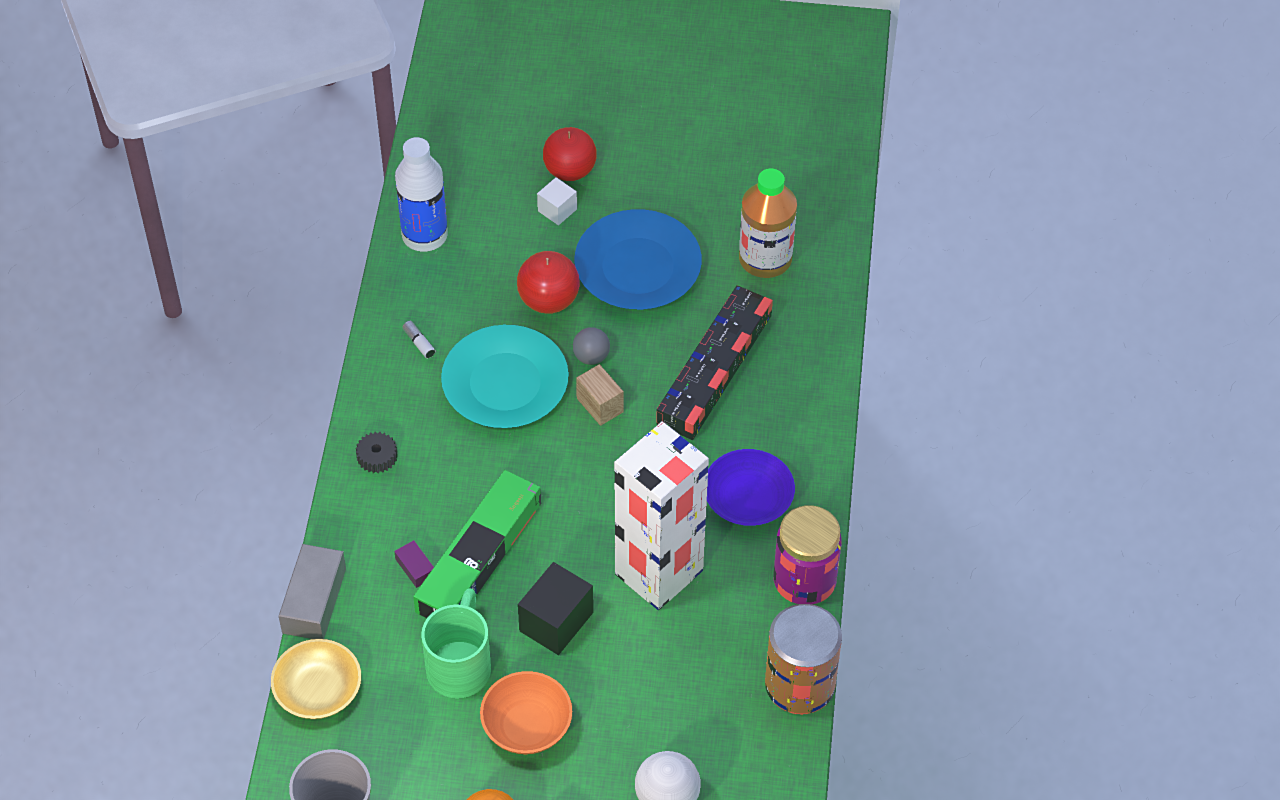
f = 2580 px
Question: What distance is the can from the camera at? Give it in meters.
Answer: 2.62 meters

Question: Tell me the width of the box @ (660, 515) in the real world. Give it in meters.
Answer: 0.09 meters

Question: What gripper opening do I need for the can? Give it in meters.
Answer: 0.07 meters

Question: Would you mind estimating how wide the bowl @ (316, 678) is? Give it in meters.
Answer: 0.09 meters

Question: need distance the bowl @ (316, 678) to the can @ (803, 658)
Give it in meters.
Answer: 0.52 meters

